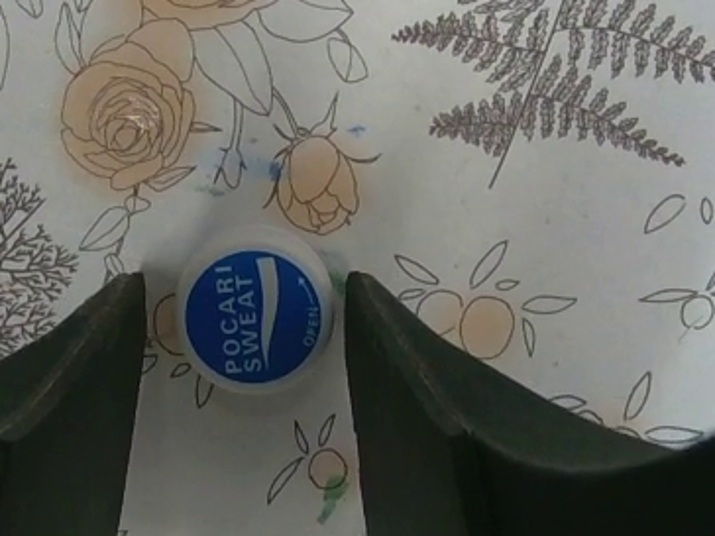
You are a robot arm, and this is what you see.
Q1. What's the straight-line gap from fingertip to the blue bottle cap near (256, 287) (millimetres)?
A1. Looks like 11 millimetres.

